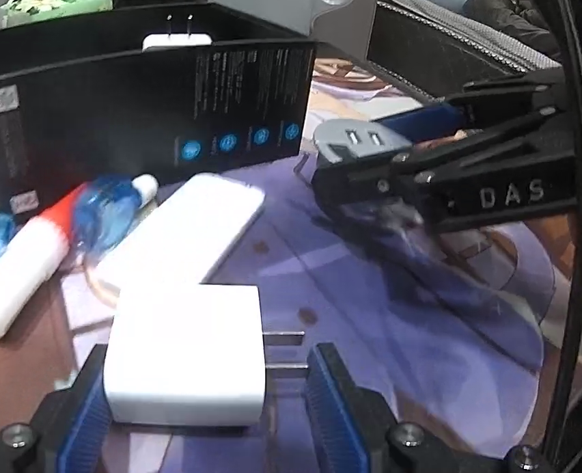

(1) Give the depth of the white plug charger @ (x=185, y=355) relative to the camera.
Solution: roughly 100 mm
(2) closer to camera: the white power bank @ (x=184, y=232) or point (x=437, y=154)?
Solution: point (x=437, y=154)
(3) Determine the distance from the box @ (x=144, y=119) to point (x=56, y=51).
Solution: roughly 118 mm
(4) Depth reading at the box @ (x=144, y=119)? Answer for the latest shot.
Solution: roughly 173 mm
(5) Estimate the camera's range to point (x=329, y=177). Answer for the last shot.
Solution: roughly 183 mm
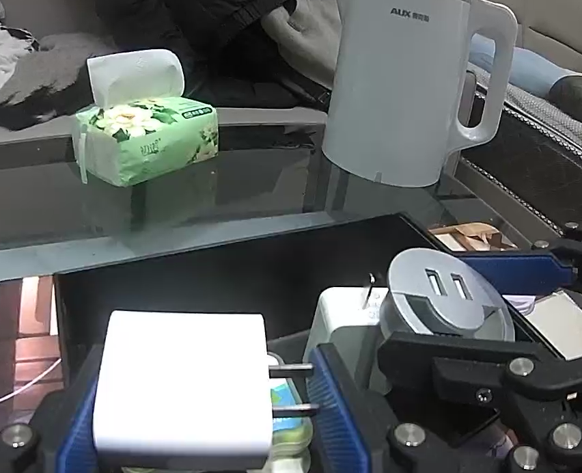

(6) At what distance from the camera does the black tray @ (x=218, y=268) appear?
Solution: roughly 174 mm
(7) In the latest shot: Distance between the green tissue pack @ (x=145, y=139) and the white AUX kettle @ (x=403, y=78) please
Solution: roughly 253 mm
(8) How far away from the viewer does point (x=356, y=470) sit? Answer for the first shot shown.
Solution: roughly 75 mm
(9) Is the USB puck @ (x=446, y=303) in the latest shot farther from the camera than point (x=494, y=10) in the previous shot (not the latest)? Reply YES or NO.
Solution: NO
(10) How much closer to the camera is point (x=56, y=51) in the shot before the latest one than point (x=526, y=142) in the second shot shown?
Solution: 704 mm
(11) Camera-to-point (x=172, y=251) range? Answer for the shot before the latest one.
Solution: roughly 162 mm
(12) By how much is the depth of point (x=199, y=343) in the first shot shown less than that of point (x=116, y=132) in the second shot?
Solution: 217 mm
